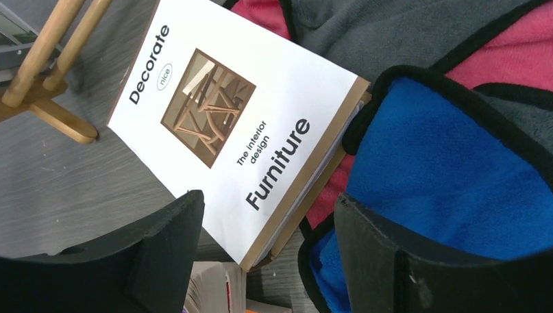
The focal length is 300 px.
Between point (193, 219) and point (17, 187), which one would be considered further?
point (17, 187)

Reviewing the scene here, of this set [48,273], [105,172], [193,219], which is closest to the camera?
[48,273]

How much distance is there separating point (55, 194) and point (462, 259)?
484 millimetres

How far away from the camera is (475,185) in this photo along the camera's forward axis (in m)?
0.159

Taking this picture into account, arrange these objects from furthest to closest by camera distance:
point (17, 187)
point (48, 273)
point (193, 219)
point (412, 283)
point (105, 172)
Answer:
point (17, 187)
point (105, 172)
point (193, 219)
point (412, 283)
point (48, 273)

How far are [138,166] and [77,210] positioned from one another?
0.126m

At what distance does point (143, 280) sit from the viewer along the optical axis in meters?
0.081

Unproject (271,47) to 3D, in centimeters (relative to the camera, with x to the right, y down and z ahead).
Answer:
(-0.4, -7.9, 21.6)

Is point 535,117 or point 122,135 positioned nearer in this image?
point 535,117

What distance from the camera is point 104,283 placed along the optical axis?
0.062 meters

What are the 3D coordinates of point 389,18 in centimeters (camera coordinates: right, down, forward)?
(7.9, -9.7, 20.9)

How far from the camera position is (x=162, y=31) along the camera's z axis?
0.272 metres

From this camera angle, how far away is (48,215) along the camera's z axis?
1.330 feet

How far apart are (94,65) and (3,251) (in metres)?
0.331

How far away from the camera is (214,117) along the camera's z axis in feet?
0.786

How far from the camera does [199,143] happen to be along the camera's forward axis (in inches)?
9.65

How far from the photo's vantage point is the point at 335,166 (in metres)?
0.225

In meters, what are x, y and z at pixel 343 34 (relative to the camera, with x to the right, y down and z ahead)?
(0.051, -0.092, 0.225)

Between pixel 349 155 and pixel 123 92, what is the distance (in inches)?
9.02

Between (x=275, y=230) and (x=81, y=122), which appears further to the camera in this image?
(x=81, y=122)

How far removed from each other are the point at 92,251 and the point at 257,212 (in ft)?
0.471

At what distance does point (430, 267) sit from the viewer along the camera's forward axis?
6.1 cm

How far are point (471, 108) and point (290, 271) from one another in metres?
0.176
